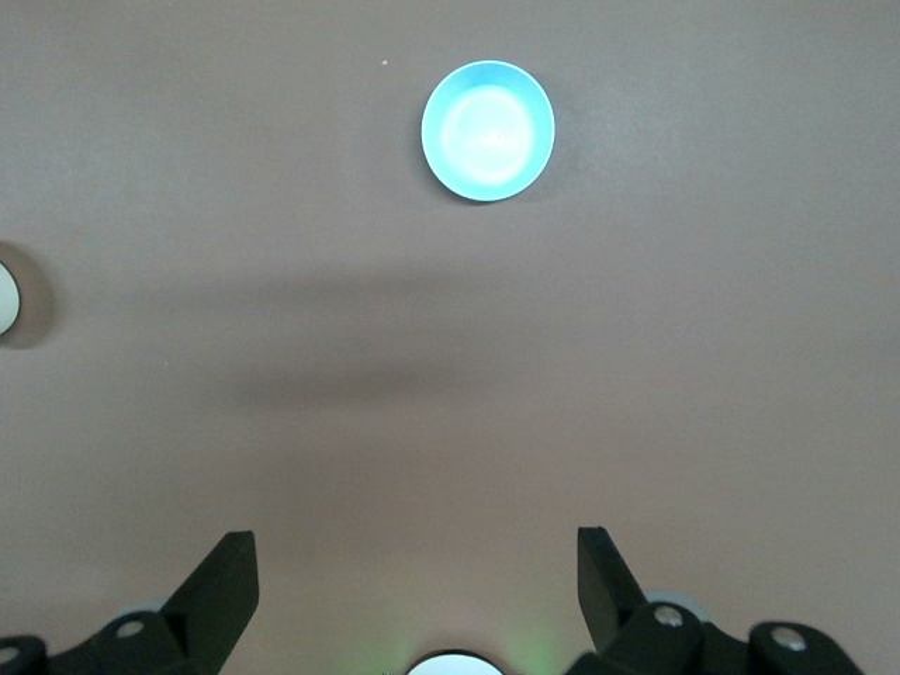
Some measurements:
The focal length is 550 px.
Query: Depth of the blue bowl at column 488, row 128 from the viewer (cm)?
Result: 52.7
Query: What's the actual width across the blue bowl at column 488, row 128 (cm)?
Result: 12.4
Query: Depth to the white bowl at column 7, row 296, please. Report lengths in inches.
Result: 22.4
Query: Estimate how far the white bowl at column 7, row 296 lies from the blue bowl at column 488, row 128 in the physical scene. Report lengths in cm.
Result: 53.0
